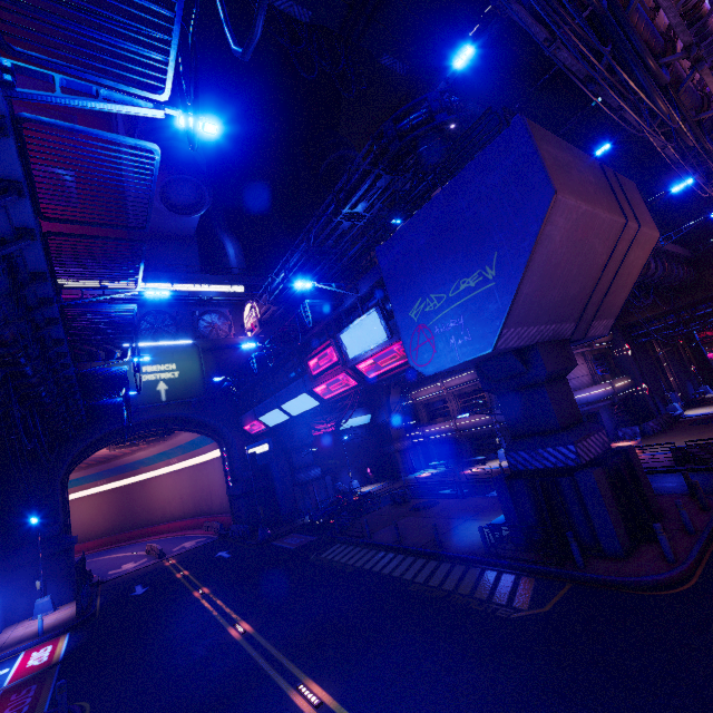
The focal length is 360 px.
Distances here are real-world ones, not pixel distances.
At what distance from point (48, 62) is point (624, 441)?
31.1m

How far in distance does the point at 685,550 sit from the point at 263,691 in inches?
513

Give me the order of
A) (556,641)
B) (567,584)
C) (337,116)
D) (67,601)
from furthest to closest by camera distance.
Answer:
(337,116), (67,601), (567,584), (556,641)

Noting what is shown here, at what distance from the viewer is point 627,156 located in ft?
79.6

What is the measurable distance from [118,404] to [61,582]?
12382 mm

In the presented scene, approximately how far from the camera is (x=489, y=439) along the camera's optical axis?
36.5m

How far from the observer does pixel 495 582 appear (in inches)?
488

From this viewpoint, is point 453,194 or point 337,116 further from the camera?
point 337,116

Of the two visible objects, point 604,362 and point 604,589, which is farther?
point 604,362

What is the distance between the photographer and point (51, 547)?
24.6 m

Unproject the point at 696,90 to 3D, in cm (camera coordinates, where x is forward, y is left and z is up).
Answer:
(1412, -1348, 1052)

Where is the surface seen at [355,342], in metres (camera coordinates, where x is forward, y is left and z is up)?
(17.72, 0.03, 0.69)

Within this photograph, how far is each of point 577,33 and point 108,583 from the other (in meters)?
39.6

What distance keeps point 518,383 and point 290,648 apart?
1243cm

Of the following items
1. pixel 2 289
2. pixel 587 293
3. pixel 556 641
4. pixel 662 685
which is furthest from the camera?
pixel 587 293

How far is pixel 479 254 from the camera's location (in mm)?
11891

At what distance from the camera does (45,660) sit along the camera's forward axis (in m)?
16.2

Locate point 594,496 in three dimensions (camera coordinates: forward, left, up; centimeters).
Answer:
(1182, -789, -464)

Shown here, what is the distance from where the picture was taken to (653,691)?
6793mm

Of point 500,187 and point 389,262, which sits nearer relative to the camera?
point 500,187

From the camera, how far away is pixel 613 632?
8.58 metres

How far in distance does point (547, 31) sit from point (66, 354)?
19513 millimetres

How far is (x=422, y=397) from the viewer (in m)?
42.4
